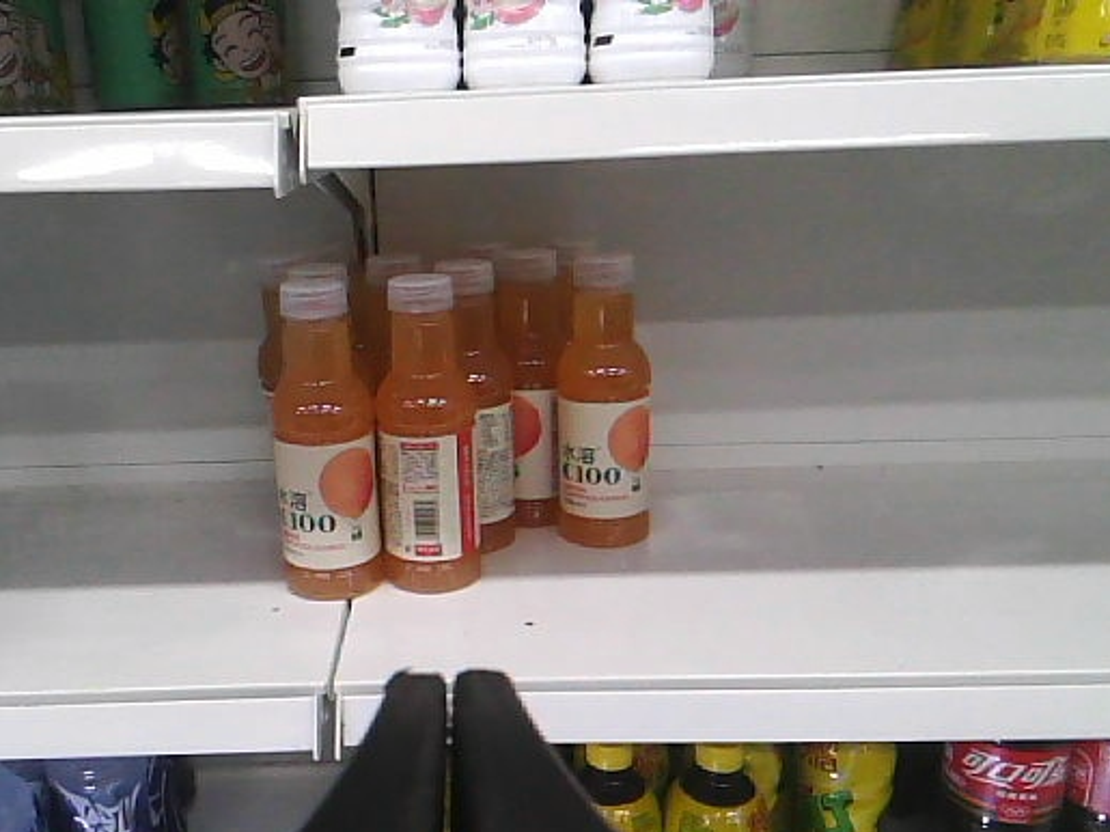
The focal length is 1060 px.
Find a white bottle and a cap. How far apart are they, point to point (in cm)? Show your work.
White bottle: at (395, 44), depth ≈ 53.6 cm
Cap: at (414, 292), depth ≈ 63.1 cm
Offset in the image plane ≈ 10.7 cm
Depth offset = 63.1 - 53.6 = 9.5 cm
Straight-line distance = √(offset in the image plane² + depth offset²) = √(10.7² + 9.5²) = 14.3 cm
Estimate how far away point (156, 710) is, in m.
0.58
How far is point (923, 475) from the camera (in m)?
0.85
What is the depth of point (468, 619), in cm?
64.6
